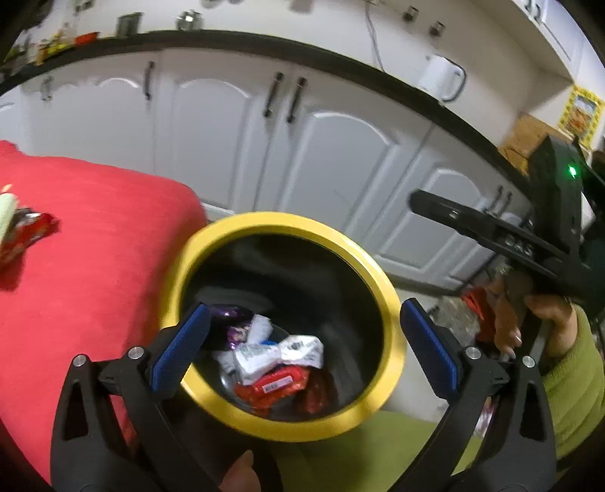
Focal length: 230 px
Measure how far pixel (299, 191) and the purple wrapper seen at (236, 329) are from each other. -> 17.6 inches
Measure how far pixel (282, 376) and pixel (326, 156) are from each other. -> 21.3 inches
Measure how far pixel (270, 383) and pixel (375, 95) are from each other. -> 25.6 inches
Measure how far pixel (151, 121) and pixel (157, 147) are from each other. -> 3.8 inches
distance camera the purple wrapper seen at (236, 329) -> 16.0 inches
For pixel (270, 383) and pixel (326, 156), which is farther from the camera? -> pixel (326, 156)
For pixel (375, 95) and pixel (282, 376), which is farther from the camera? -> pixel (375, 95)
distance from camera to pixel (299, 191)? -> 27.5 inches
